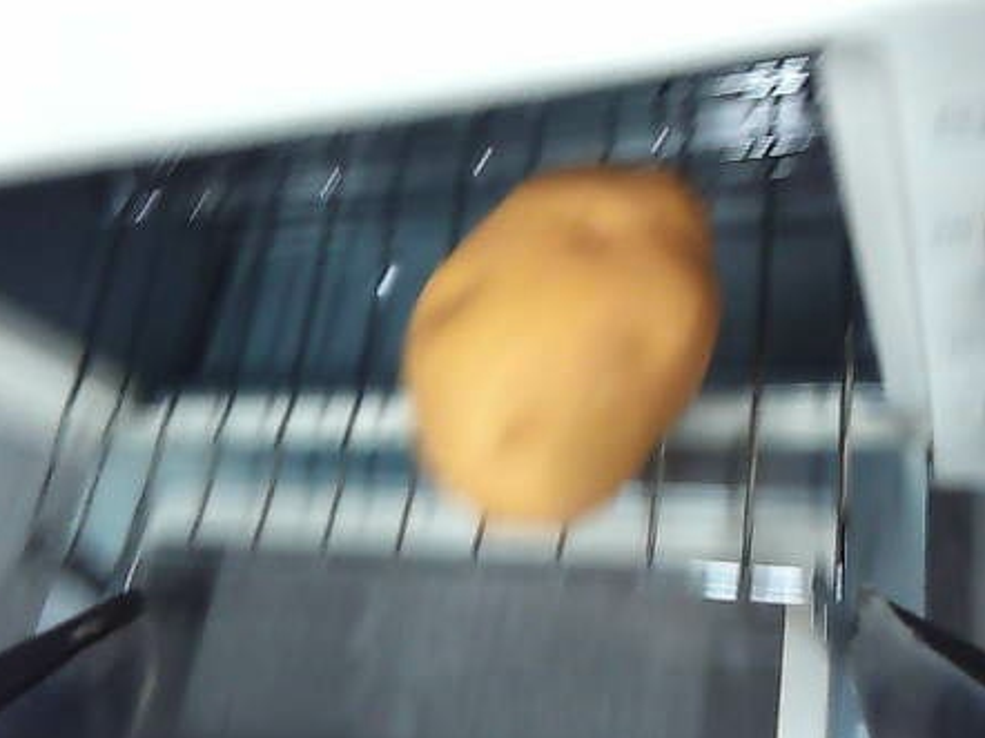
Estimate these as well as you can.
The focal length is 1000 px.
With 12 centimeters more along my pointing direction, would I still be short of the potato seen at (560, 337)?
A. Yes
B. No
B.
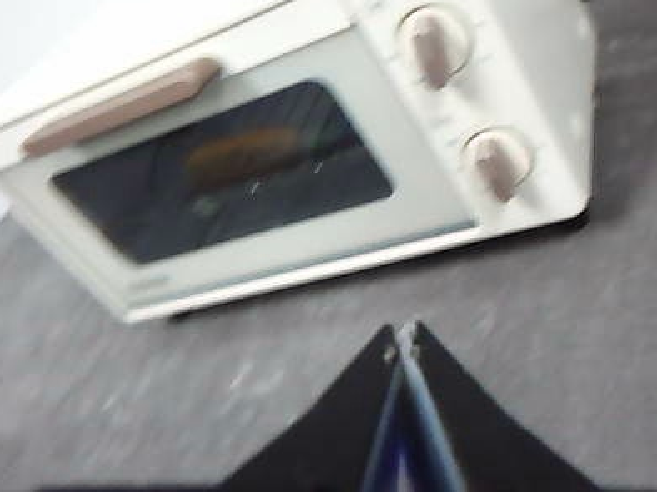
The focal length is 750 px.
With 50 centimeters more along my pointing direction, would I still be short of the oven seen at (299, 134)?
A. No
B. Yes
A.
